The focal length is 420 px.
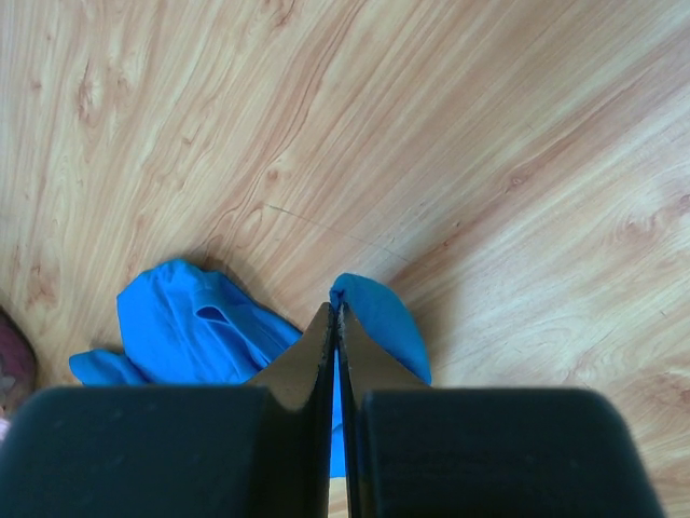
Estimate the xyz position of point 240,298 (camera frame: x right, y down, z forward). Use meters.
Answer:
(-0.082, 0.034, 0.344)

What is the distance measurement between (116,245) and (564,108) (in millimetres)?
406

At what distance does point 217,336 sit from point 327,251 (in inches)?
5.58

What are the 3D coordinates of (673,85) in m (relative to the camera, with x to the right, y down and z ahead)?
(0.137, -0.071, 0.170)

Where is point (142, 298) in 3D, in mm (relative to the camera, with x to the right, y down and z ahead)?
(-195, 41, 411)

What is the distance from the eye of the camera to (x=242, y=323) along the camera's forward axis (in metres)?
0.333

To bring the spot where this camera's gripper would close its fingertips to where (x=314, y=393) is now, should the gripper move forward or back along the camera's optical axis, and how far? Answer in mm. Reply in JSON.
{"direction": "back", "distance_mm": 74}

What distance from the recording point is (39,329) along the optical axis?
24.02 inches

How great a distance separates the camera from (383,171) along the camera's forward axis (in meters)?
0.248

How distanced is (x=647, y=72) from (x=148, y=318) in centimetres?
43.0

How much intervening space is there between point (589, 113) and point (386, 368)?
0.551ft

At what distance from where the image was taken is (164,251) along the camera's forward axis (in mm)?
385

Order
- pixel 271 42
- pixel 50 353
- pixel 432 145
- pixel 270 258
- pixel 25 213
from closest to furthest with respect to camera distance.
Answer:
1. pixel 432 145
2. pixel 271 42
3. pixel 270 258
4. pixel 25 213
5. pixel 50 353

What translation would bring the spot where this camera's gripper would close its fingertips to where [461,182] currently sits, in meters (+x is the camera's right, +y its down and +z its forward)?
(0.067, -0.061, 0.079)

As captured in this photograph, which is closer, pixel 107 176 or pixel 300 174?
pixel 300 174

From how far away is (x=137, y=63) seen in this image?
0.314 meters

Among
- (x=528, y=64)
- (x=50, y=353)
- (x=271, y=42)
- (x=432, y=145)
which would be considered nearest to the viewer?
(x=528, y=64)

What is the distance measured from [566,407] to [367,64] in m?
0.229

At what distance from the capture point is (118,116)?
0.347 metres

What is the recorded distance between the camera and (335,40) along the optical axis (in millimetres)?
233

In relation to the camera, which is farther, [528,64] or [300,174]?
[300,174]

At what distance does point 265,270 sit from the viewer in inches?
12.92

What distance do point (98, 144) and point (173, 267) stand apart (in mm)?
135

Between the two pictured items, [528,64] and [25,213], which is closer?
[528,64]

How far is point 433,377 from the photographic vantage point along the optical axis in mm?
286

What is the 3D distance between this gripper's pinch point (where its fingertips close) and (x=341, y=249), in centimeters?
13.9

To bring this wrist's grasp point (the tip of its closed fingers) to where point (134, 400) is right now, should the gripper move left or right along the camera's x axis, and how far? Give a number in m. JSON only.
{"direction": "left", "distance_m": 0.016}
